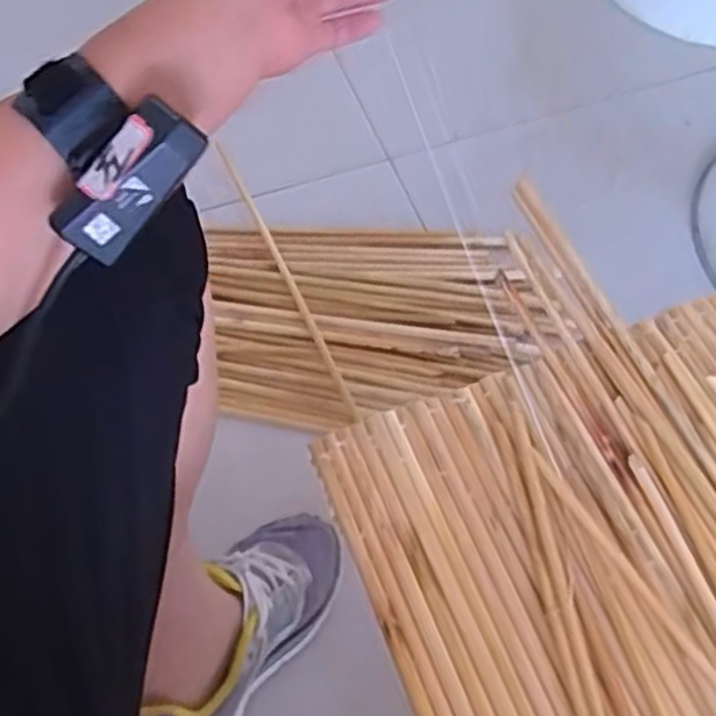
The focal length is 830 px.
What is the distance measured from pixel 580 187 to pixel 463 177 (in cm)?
14.4

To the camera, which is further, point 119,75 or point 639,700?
point 639,700

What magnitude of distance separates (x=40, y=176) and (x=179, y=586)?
1.105ft

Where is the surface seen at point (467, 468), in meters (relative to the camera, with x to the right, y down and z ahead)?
(0.061, 0.061, 0.488)

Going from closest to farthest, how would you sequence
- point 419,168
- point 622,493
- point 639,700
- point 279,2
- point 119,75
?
point 119,75, point 279,2, point 639,700, point 622,493, point 419,168

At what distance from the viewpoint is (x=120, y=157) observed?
32.4cm

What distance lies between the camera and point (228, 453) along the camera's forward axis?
894 millimetres

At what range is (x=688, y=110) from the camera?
1071 millimetres

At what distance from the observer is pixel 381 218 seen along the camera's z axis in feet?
3.410

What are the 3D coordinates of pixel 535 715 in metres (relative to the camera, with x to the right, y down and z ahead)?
(0.084, 0.168, 0.431)

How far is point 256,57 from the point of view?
1.262 feet

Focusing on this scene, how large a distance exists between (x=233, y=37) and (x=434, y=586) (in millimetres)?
299

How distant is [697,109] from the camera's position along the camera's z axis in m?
1.074

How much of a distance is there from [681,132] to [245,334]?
24.82 inches

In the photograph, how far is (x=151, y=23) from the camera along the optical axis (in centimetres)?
34.8

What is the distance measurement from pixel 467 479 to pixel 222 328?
1.415 feet

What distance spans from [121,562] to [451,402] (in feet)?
0.691

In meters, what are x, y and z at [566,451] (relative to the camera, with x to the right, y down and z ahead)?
(0.118, 0.051, 0.489)

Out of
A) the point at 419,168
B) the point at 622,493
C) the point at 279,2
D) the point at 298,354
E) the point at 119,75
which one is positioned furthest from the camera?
the point at 419,168

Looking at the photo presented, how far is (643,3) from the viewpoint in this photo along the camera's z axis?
111.9 cm

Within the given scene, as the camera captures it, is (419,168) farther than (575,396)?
Yes

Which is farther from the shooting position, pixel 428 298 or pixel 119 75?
pixel 428 298

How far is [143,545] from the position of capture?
48.9 cm
